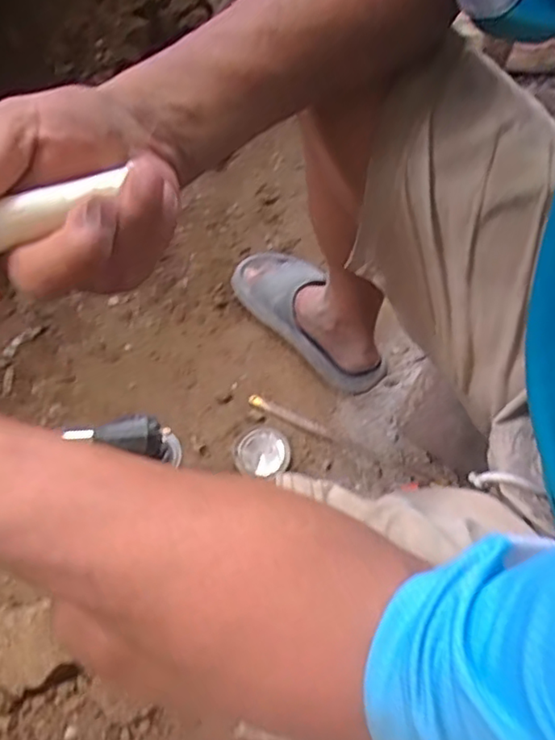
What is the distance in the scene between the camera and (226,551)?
0.232 metres

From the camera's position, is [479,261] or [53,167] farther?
[479,261]

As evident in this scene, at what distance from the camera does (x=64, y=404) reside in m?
0.895

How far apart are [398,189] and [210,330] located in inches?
21.16

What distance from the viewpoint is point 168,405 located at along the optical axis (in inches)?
34.87

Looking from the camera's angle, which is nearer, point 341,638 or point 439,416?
point 341,638

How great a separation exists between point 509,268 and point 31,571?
0.384m

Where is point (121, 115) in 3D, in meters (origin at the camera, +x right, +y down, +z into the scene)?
(-0.077, -0.125, 0.315)

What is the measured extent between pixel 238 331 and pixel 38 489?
706 mm

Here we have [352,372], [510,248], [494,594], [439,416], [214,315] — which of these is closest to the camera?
[494,594]

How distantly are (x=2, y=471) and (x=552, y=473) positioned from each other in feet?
1.004

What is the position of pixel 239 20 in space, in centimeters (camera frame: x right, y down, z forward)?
(-2.1, -19.6, 36.1)

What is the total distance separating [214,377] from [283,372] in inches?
4.02

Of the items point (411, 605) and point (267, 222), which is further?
point (267, 222)

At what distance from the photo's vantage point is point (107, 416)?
2.877 feet

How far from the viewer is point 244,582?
0.744 ft

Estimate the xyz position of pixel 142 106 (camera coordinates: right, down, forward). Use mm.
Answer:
(-70, -136, 329)

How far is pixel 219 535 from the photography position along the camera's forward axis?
0.237 meters

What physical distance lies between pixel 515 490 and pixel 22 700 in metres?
0.603

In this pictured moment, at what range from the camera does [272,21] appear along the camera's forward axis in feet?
1.170

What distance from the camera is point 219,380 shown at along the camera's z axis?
89.8 cm

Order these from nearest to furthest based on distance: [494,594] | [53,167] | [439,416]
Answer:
[494,594], [53,167], [439,416]

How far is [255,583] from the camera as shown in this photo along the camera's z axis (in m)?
0.228
